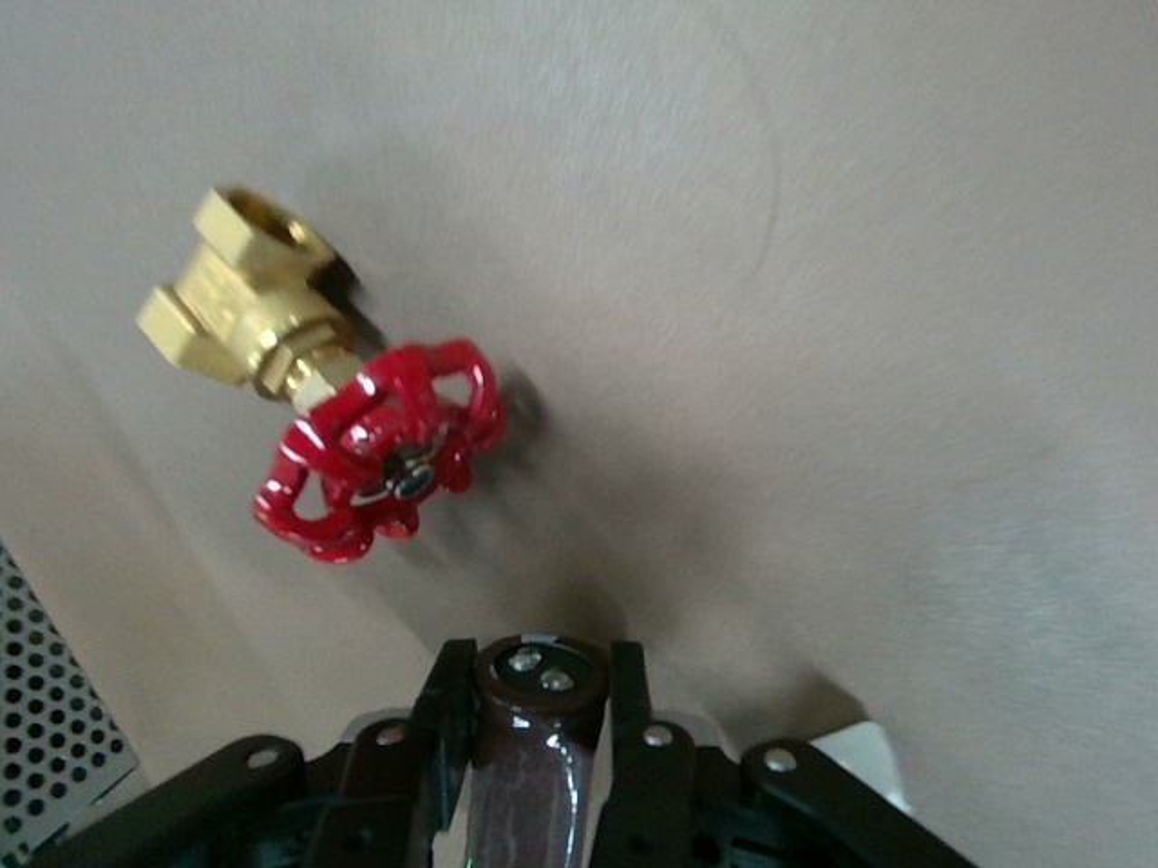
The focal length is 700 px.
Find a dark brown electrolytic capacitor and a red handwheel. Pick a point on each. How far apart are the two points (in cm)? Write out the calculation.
Dark brown electrolytic capacitor: pixel (536, 724), depth ~ 13.1 cm
Red handwheel: pixel (362, 434), depth ~ 11.4 cm
Gap across the image ~ 6.1 cm
Depth gap = 13.1 - 11.4 = 1.7 cm
Total distance = sqrt(gap across the image**2 + depth gap**2) = sqrt(6.1**2 + 1.7**2) = 6.3 cm
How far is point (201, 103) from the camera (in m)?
0.153
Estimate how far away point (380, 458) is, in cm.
11.8
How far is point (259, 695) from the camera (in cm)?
18.5
